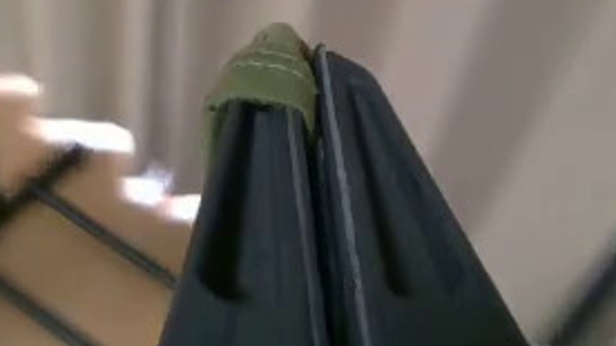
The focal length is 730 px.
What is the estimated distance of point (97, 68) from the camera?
117.6cm

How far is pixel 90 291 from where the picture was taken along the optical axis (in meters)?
1.10

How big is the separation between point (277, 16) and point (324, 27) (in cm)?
6.9

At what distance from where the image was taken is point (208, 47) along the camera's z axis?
0.98 meters

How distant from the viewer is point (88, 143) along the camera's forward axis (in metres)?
1.28

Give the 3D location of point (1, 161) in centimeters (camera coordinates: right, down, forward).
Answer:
(-53.7, -2.0, 122.7)

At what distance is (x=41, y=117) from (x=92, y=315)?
0.40m

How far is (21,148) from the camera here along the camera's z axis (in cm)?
124.8

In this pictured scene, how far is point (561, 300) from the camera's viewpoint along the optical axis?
0.91 metres

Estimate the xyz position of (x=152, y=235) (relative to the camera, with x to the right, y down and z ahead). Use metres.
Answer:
(-0.255, 0.101, 1.184)

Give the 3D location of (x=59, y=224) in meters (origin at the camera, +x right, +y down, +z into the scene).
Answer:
(-0.406, 0.083, 1.162)

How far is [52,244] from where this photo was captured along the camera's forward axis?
1136mm

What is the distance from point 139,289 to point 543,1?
72.1 centimetres

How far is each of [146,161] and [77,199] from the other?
13.7 cm

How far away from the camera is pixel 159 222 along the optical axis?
120.6 cm

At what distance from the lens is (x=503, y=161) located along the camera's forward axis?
35.16 inches
